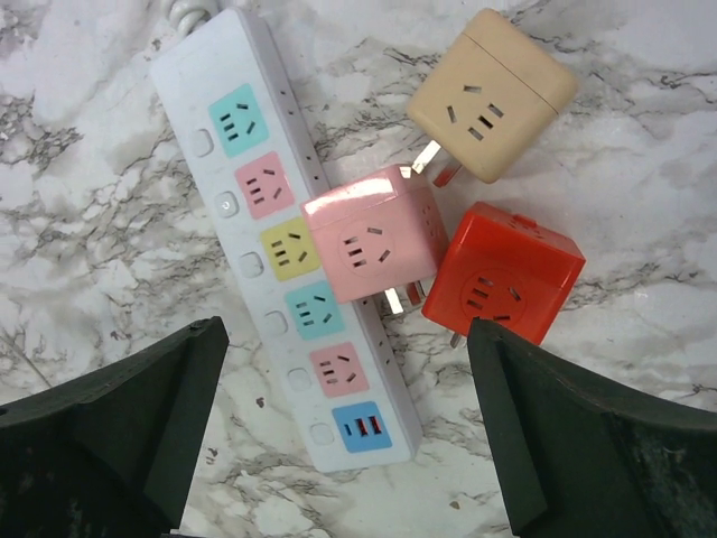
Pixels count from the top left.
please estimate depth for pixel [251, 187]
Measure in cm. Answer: About 27.5 cm.
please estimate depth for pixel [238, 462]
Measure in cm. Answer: About 37.8 cm.
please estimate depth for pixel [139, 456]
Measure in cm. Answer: About 9.5 cm.
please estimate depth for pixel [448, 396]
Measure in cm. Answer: About 29.7 cm.
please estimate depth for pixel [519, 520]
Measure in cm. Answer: About 10.4 cm.
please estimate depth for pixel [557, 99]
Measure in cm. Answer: About 18.7 cm.
